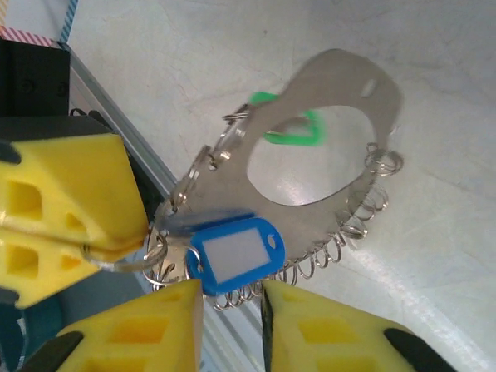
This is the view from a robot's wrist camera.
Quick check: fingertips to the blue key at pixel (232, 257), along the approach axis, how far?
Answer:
14 mm from the fingertips.
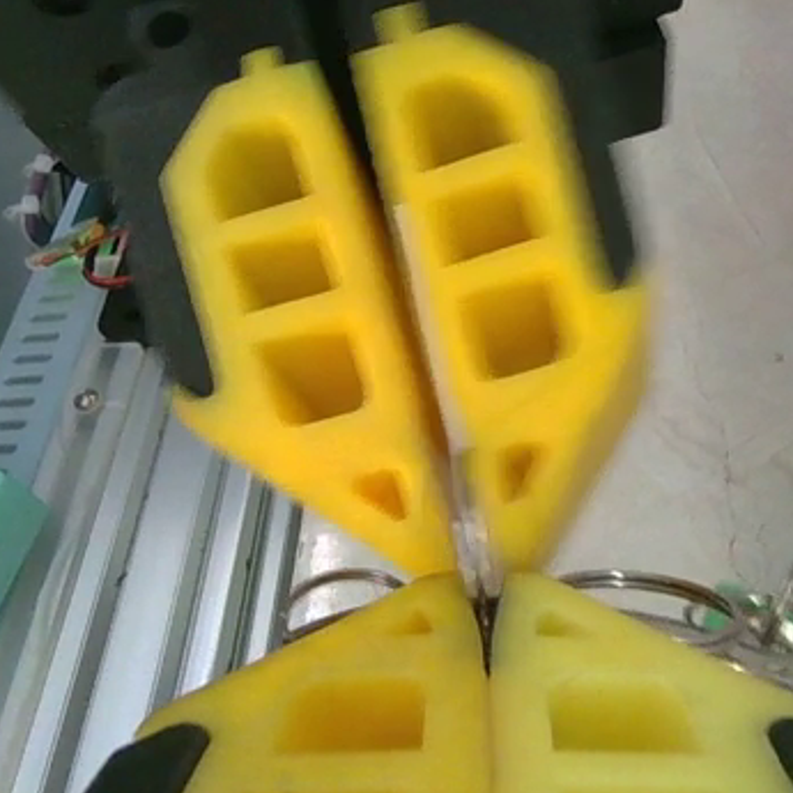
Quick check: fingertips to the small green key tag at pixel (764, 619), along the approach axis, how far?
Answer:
136 mm from the fingertips.
